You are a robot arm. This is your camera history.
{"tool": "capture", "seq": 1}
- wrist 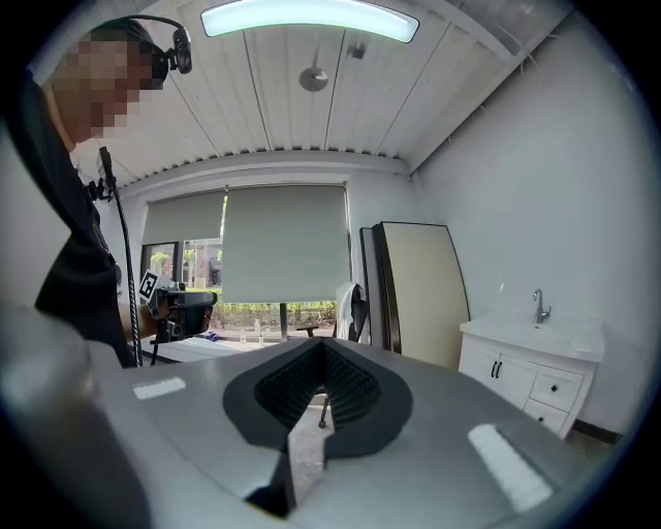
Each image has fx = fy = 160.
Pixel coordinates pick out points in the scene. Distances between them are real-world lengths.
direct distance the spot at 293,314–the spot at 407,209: 2.19 meters
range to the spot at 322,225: 2.10 meters
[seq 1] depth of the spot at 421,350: 1.18 meters
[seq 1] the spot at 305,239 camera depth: 2.05 meters
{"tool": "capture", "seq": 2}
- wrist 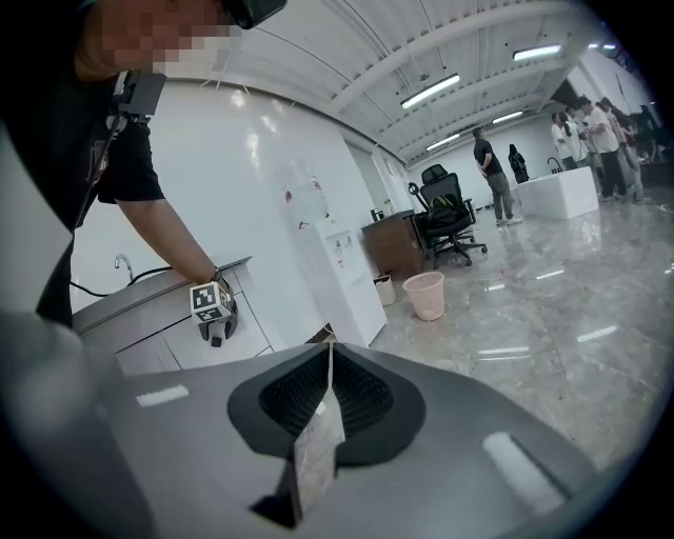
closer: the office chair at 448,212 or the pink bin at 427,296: The pink bin
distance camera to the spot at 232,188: 1.02 meters
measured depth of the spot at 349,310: 0.91 meters
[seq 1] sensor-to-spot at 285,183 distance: 2.09 meters
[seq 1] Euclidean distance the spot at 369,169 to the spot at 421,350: 2.36 meters
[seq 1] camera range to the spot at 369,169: 2.08 meters
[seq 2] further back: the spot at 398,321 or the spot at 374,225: The spot at 374,225
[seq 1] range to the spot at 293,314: 2.02 meters
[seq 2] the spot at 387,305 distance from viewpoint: 1.40 meters
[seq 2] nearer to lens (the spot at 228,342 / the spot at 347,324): The spot at 228,342
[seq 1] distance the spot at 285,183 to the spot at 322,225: 0.84 meters
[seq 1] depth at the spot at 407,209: 2.06 meters
